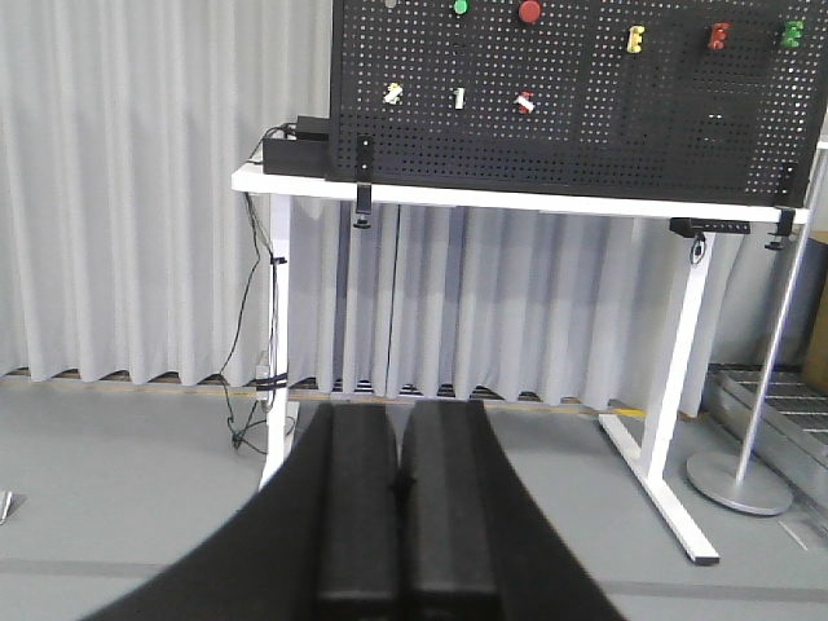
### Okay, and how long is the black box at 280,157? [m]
0.128 m.

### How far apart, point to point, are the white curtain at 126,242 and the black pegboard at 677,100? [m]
1.570 m.

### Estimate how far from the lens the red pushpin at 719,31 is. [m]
1.182 m.

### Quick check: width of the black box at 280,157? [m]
0.069 m.

